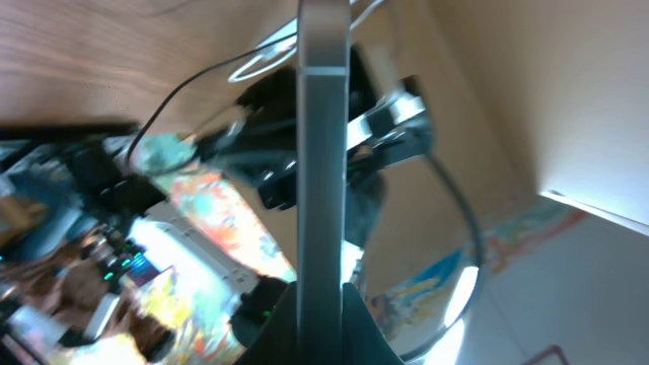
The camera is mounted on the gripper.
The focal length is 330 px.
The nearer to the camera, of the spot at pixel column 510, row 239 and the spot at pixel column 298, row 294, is the spot at pixel column 298, row 294.
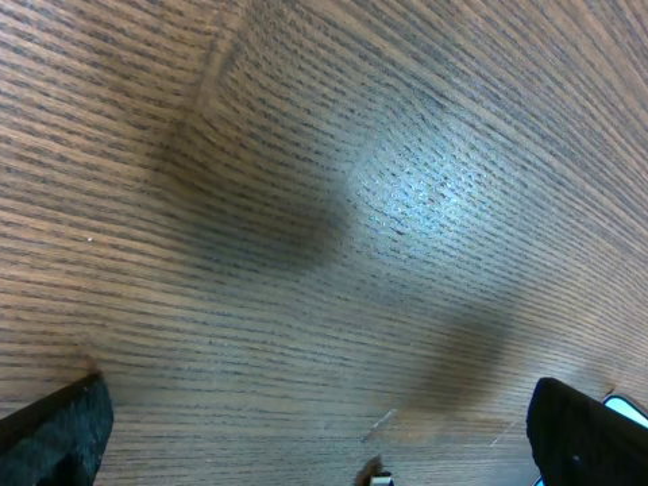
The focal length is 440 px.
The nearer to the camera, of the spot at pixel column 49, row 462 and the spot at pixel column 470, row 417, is the spot at pixel column 49, row 462.
